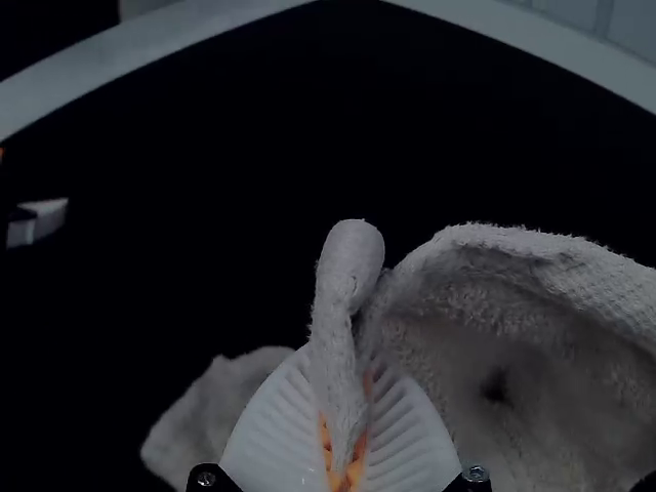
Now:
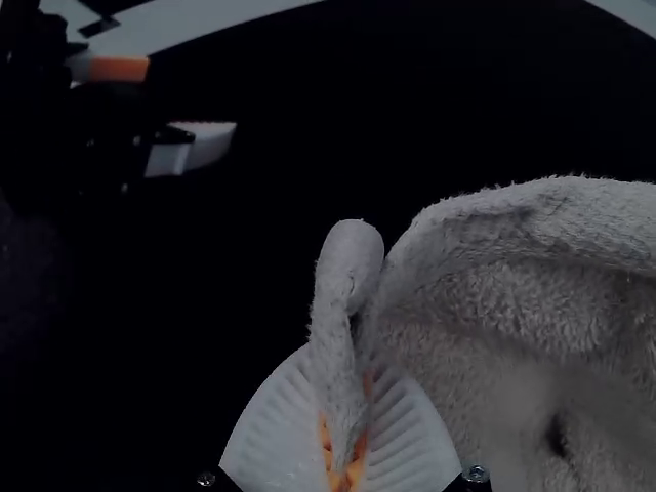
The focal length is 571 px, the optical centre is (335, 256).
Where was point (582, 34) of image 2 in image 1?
[417, 50]
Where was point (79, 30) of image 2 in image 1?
out of view
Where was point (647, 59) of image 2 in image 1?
[485, 64]
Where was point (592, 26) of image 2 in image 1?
[429, 39]
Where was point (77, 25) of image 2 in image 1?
out of view
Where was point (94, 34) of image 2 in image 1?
out of view
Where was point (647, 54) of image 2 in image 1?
[486, 58]
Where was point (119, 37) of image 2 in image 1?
out of view
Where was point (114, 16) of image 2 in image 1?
out of view
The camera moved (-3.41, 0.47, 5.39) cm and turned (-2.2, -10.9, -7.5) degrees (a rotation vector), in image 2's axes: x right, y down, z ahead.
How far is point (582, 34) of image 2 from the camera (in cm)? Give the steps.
In image 1: (417, 50)
Lens distortion: too large to triangulate
Depth by eye: about 54.9 cm
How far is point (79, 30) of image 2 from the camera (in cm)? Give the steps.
In image 1: out of view, so can't triangulate
Depth by eye: about 56.0 cm
